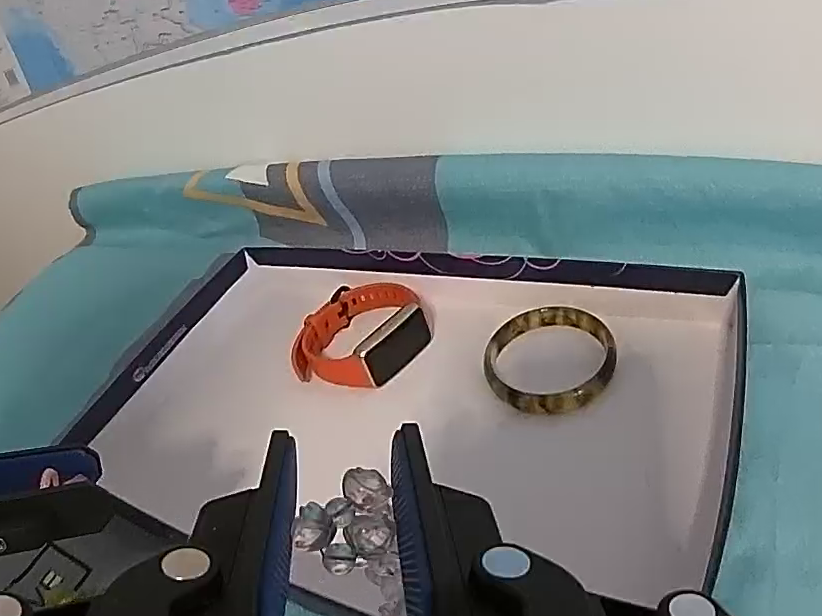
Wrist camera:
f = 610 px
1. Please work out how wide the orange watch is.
~2.7 inches
